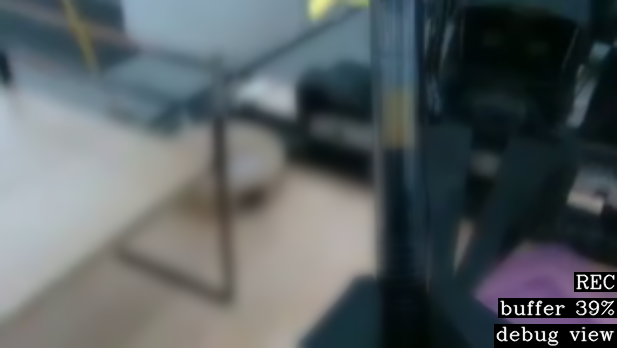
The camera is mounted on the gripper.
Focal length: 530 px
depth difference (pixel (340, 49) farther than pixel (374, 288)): 313 cm
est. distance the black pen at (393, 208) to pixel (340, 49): 323 cm
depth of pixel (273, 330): 43 cm
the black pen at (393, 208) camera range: 9 cm
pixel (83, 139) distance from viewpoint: 39 cm
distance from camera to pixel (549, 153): 20 cm
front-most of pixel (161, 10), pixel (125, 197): Pixel (125, 197)
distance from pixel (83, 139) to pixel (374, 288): 34 cm
